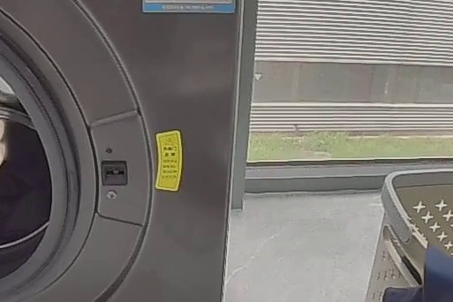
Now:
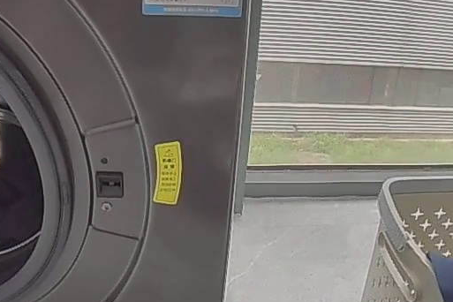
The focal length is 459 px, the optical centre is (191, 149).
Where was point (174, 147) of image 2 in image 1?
[174, 136]
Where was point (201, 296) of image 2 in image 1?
[203, 281]
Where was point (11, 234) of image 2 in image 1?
[19, 226]
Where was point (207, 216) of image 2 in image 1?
[207, 204]
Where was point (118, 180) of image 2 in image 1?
[122, 169]
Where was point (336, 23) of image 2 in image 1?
[335, 20]
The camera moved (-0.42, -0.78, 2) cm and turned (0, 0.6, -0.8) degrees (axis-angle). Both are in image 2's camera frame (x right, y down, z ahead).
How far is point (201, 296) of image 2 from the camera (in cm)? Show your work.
In image 1: (203, 281)
Lens distortion: small
Without the rotation = (203, 281) rotated by (0, -0.6, 0.8) degrees = (196, 281)
Shift in y = 281 - 296 = -15 px
Pixels from centre = 281 - 149 = 132 px
Depth = (focal length × move down - pixels from centre × move ahead) / shift = (459 × (-0.78) - 132 × 2) / (-15) = (-358.02 - 264) / (-15) = -622.02 / (-15) = 41.5 cm
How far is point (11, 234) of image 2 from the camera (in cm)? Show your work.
In image 1: (19, 226)
Lens distortion: too large to triangulate
Estimated depth ≈ 49.5 cm
